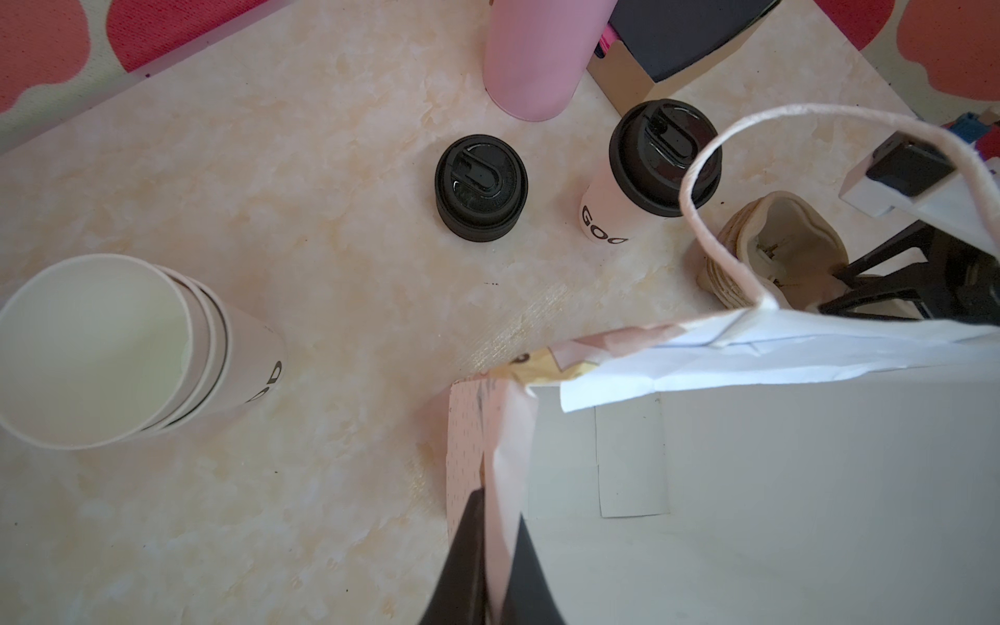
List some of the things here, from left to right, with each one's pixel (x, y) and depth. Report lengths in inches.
white paper cup: [211, 352], 7.5 in
white paper cup: [253, 363], 9.6 in
black plastic cup lid: [481, 183], 12.6 in
pink tumbler: [538, 52], 12.2 in
white paper cup: [606, 215], 12.4 in
cardboard cup carrier: [636, 186], 10.4 in
black plastic cup lid: [653, 146], 10.1 in

